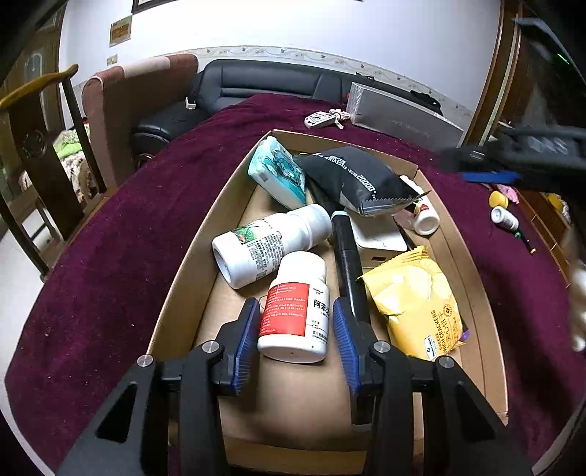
<question>what is distance between the point at x=348, y=328 and the cardboard box located at x=190, y=263
Answer in inches. Number only.</question>
<answer>3.3</answer>
<question>What distance is the black pouch from the camera at? Answer in inches. Number only.</question>
<answer>6.1</answer>
<question>At which pixel can you see a red label, and how far away, in inches?</question>
<answer>x=295, y=311, 4.0 inches</answer>
<question>How far away does the point at x=224, y=409 sit from the point where this was shot? Answer in inches. Number only.</question>
<answer>3.5</answer>
